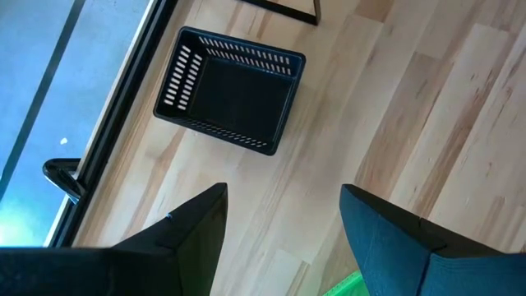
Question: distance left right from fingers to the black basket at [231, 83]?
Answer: 5.6 centimetres left.

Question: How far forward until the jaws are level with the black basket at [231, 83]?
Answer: Approx. 26.7 centimetres.

